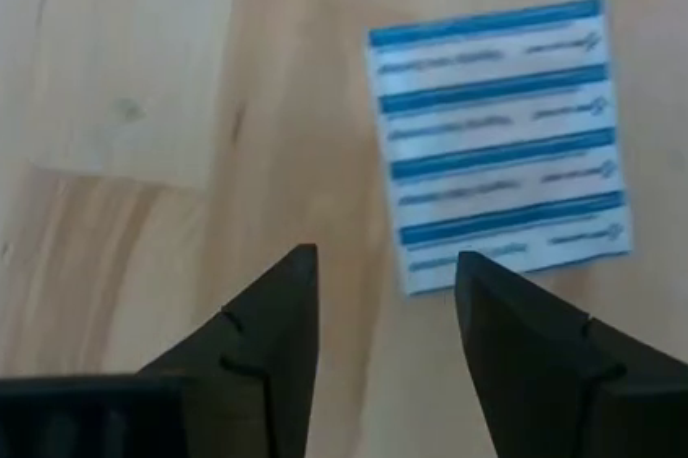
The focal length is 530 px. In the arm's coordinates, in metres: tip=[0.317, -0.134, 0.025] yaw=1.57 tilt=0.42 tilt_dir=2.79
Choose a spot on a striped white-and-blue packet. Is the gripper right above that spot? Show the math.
Striped white-and-blue packet: pixel (492, 83)
Where the gripper would land: (378, 263)
Error right in the picture: about 0.027 m
Error up in the picture: about 0.043 m
Picture right, in the arm's axes = (cos(yaw), sin(yaw)) = (cos(1.57), sin(1.57)) = (0.001, 1.000)
Picture up, in the arm's axes = (-sin(yaw), cos(yaw)) = (-1.000, 0.001)
Move = error right * picture right + error up * picture up = 0.027 * (0.001, 1.000) + 0.043 * (-1.000, 0.001) = (-0.043, 0.027) m
New position = tip + move = (0.317, -0.134) + (-0.043, 0.027) = (0.274, -0.107) m
Distance to move = sqrt((-0.043)^2 + 0.027^2) = 0.051 m
Lined up (within 0.02 m)? 0.051 >= 0.02, so no
